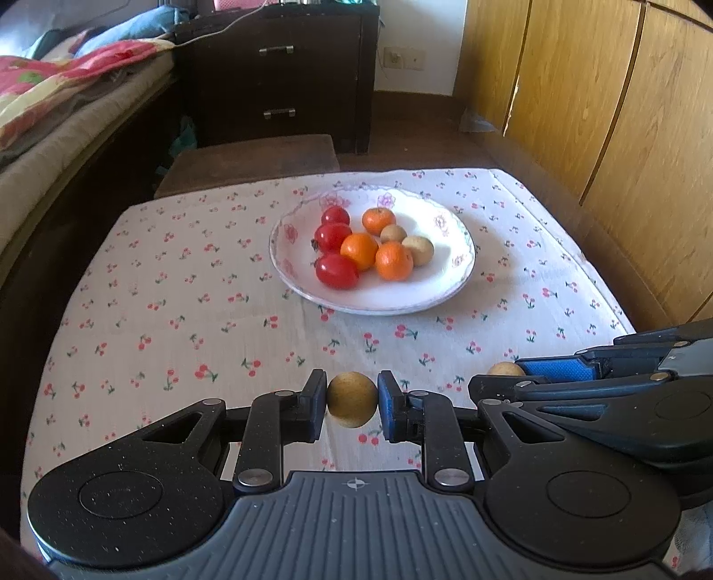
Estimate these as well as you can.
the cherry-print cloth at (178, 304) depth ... 0.274 m
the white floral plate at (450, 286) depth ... 0.266 m
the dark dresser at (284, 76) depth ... 0.758 m
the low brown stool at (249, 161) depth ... 0.462 m
